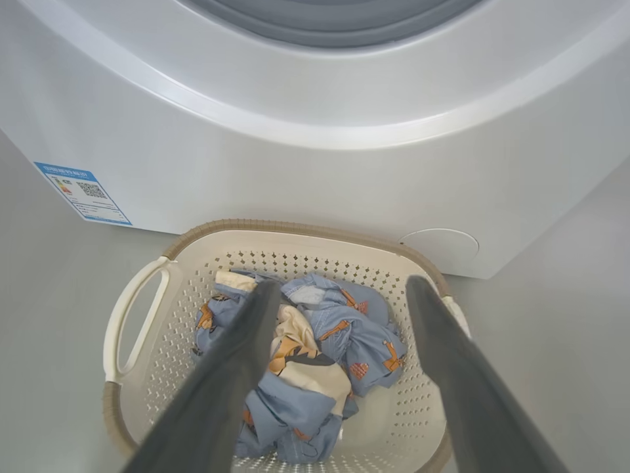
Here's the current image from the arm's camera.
Input: What's the camera's distance to the spot at (x=60, y=211), in cm? Return JSON.
Output: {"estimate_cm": 50.7}
Input: Estimate the distance between the camera and the spot at (x=555, y=405). (Unit: cm) Return JSON.
Output: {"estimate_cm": 39.8}
Input: At what distance from the camera does the spot at (x=437, y=344) appear, in cm? Return JSON.
Output: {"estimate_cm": 7.4}
Input: From where the camera stands, is the spot at (x=16, y=213) or the spot at (x=279, y=224) closer? Return JSON.
Output: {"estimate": "spot at (x=279, y=224)"}
Input: Of the spot at (x=88, y=342) and the spot at (x=177, y=295), which has the smaller depth? Return JSON.
Output: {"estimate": "spot at (x=177, y=295)"}
Input: what's the real distance the spot at (x=16, y=213) to the spot at (x=60, y=211)
(Unit: cm) Return JSON.
Output: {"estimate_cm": 5.8}
